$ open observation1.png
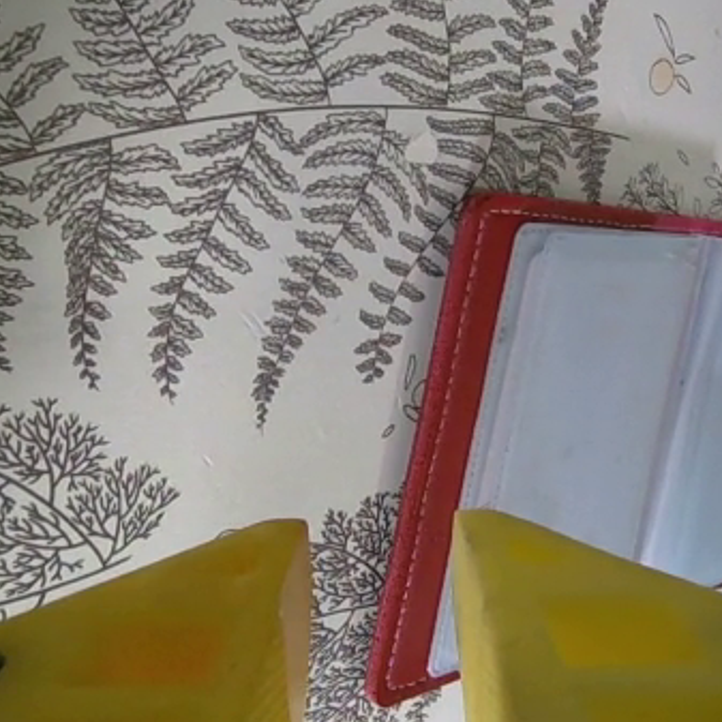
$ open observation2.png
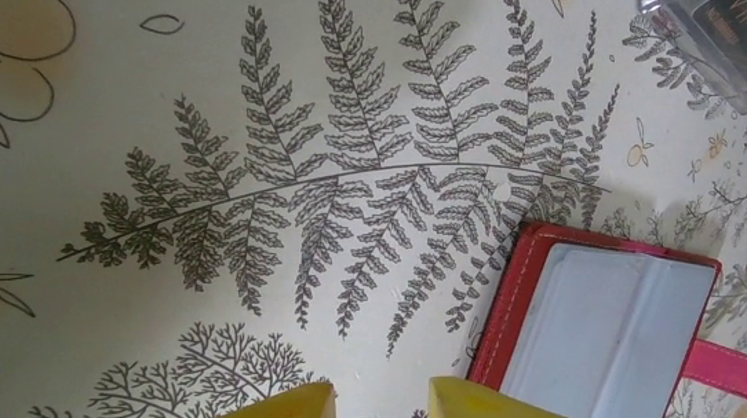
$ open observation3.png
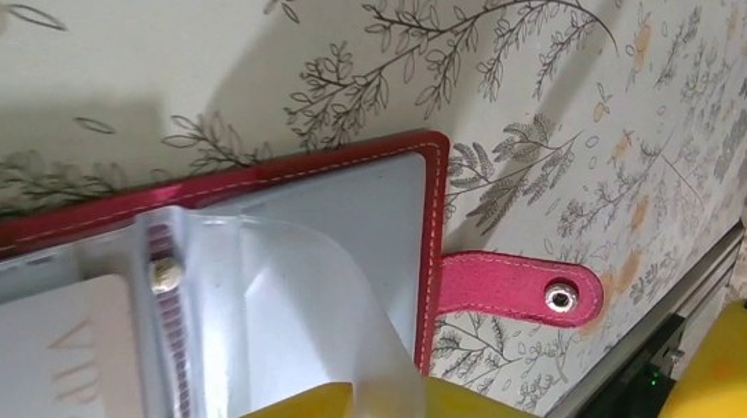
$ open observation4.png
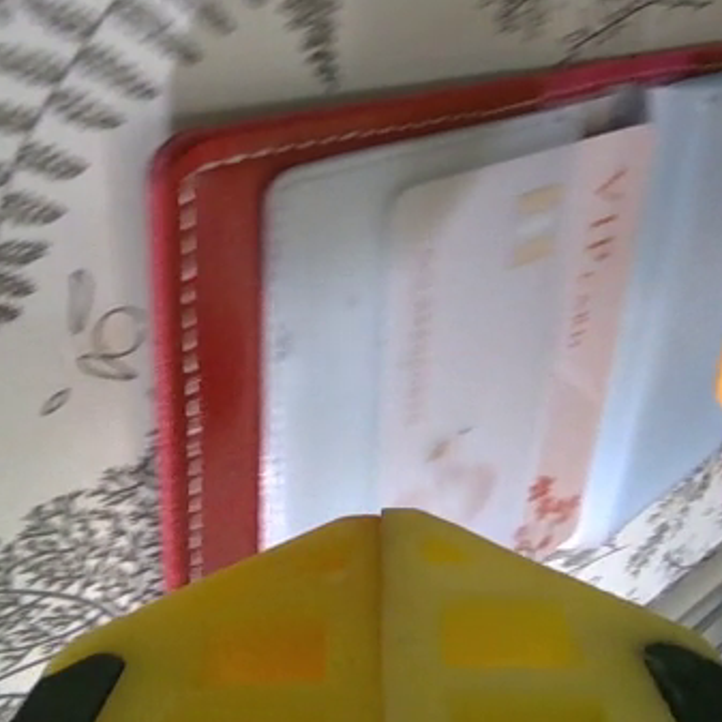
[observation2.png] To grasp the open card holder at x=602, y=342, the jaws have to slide right.
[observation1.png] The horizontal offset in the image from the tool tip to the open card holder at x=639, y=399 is 0.059 meters to the right.
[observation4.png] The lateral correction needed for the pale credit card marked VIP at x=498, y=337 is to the right.
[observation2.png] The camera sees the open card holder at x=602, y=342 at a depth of 0.192 meters.
